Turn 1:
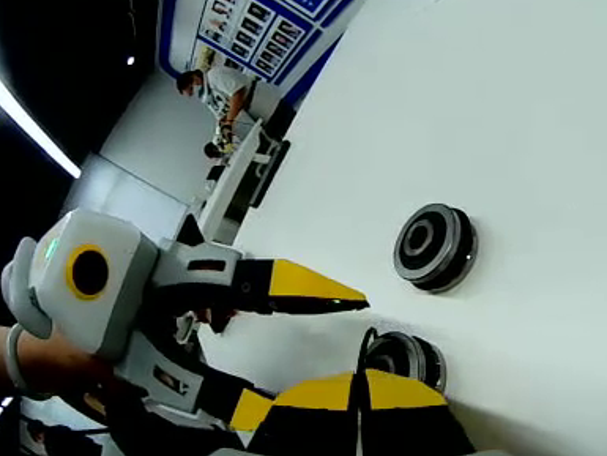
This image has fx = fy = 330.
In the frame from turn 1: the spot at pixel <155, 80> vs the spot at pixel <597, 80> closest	The spot at pixel <597, 80>
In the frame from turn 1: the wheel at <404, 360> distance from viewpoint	127 mm
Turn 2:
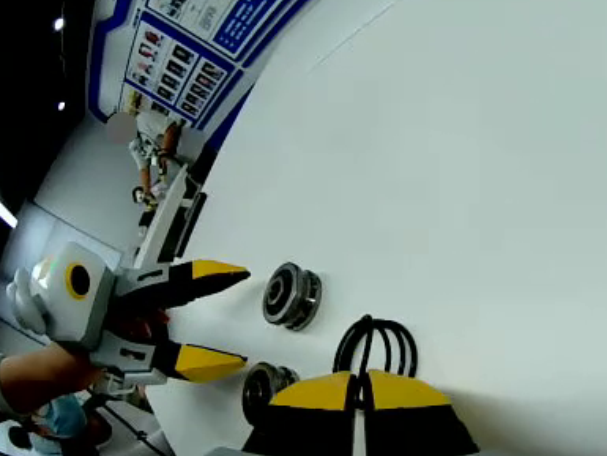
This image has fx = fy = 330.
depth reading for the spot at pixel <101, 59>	2929 mm
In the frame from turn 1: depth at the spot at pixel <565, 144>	114 mm
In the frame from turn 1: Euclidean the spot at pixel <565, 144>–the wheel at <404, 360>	122 mm
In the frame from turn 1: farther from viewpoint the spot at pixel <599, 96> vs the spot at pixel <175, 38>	The spot at pixel <175, 38>
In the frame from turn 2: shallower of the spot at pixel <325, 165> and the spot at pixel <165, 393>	The spot at pixel <325, 165>
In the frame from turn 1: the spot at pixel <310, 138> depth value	550 mm
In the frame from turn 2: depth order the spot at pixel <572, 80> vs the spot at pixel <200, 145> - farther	The spot at pixel <200, 145>
